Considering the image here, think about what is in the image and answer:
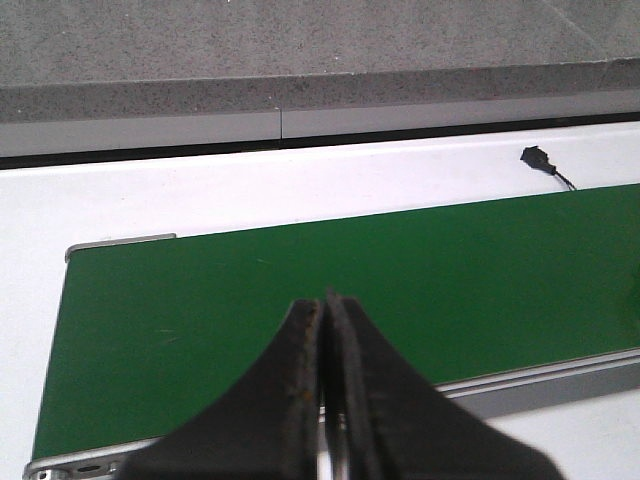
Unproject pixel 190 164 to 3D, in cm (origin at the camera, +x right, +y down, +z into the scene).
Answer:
(-14.4, -5.9, 54.3)

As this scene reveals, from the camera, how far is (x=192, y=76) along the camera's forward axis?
491mm

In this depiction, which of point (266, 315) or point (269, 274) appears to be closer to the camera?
point (266, 315)

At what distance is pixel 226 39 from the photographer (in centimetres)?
54.9

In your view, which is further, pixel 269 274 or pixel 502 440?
pixel 269 274

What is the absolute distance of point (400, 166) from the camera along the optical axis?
0.559 meters

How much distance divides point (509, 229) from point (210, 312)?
0.243 meters

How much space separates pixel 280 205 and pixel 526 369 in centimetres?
28.0

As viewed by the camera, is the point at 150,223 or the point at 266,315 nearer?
the point at 266,315

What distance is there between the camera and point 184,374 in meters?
0.300

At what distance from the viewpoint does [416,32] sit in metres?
0.583

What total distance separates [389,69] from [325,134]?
10.7cm

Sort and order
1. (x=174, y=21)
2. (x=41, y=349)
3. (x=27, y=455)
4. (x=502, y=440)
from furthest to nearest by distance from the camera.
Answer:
(x=174, y=21) > (x=41, y=349) > (x=27, y=455) > (x=502, y=440)

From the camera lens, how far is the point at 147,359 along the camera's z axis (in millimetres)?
306

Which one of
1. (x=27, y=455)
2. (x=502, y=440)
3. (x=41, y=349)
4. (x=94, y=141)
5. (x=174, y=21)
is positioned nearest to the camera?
(x=502, y=440)

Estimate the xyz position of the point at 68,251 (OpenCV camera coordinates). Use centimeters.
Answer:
(-18.6, 2.5, 36.5)

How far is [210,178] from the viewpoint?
529mm

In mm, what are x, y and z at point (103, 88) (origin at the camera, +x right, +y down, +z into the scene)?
(-210, -125, 478)

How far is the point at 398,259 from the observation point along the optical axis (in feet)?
1.221

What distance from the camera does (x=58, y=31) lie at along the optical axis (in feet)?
1.771

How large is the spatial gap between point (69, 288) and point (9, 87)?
9.44 inches

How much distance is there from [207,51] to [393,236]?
29.6 cm

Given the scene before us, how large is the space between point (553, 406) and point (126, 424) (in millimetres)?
293
